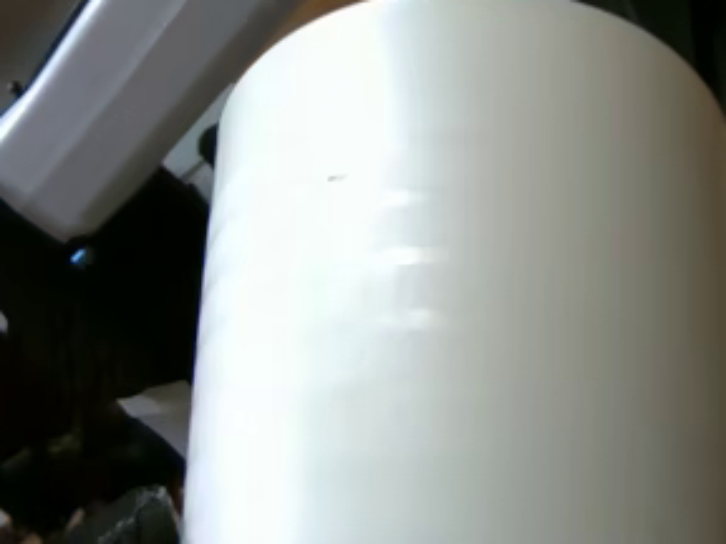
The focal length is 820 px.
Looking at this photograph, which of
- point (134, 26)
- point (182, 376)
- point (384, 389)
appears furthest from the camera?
point (182, 376)

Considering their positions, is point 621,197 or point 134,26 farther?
point 134,26

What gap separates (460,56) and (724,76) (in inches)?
3.01

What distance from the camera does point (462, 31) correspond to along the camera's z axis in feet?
0.278

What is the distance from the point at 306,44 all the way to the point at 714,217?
0.051 meters

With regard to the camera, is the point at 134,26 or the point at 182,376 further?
the point at 182,376

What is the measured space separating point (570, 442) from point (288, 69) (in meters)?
0.049

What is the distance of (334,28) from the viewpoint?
88mm

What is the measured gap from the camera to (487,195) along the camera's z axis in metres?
0.079

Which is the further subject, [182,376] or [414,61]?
[182,376]

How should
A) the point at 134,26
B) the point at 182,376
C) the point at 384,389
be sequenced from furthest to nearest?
1. the point at 182,376
2. the point at 134,26
3. the point at 384,389

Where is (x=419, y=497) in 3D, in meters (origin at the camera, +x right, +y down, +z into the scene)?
(0.005, 0.019, 0.072)

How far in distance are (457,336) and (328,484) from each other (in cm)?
1.7

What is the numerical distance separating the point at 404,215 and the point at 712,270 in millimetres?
36

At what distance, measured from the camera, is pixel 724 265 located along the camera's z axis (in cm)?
9.0

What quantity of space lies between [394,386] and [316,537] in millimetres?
15

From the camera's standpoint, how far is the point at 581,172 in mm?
81

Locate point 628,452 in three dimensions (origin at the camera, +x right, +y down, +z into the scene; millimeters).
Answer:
(25, 17, 74)

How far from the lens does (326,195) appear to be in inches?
3.25

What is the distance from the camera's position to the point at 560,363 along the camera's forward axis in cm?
7.4

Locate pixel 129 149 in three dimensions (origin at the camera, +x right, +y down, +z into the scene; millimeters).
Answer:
(-91, -49, 340)

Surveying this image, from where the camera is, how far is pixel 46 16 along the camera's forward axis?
405.9 cm

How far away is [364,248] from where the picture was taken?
3.10 inches
